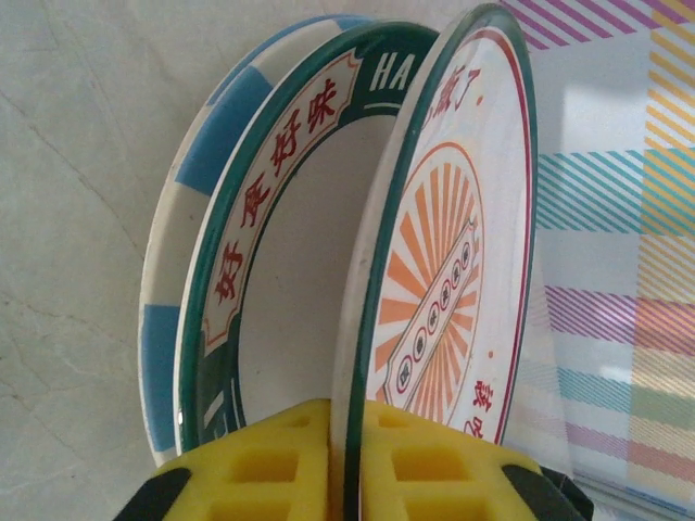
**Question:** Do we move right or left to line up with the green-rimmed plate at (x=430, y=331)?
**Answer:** right

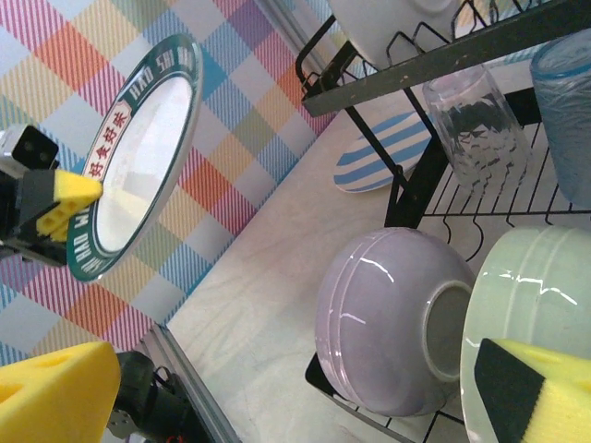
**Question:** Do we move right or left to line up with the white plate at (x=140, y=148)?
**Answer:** left

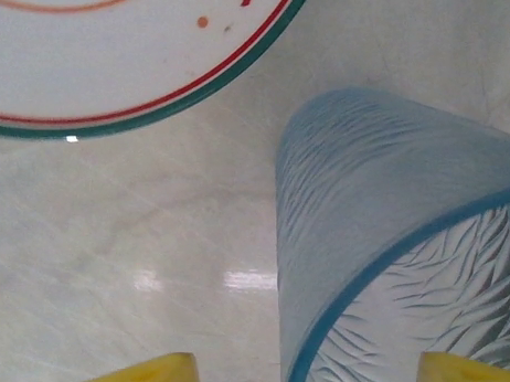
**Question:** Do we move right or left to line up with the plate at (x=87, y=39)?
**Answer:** left

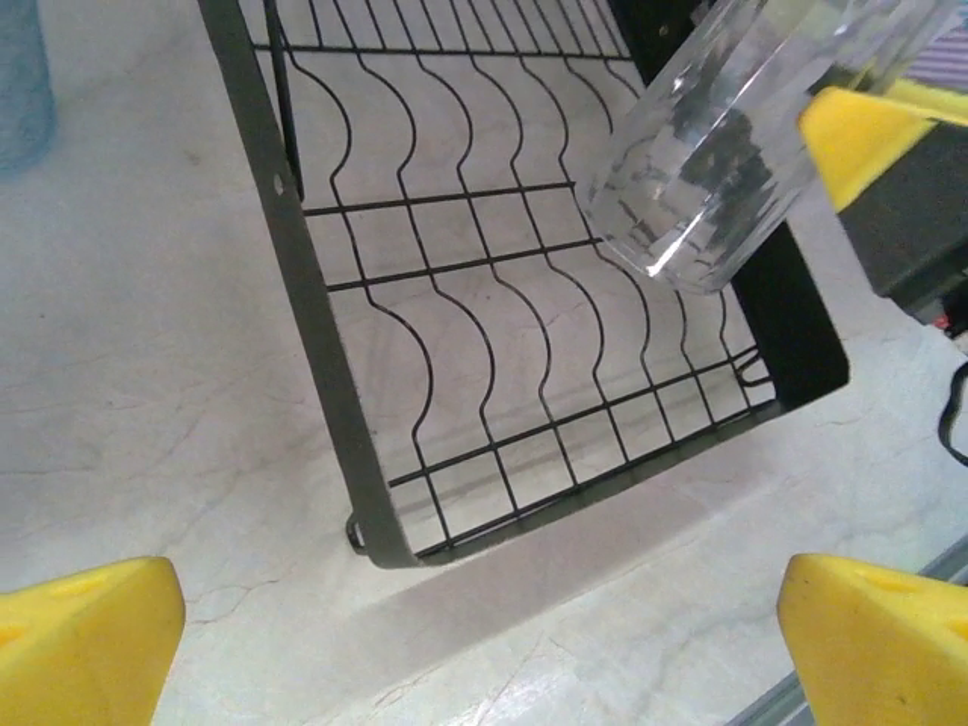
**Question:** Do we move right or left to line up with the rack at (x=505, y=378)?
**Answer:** right

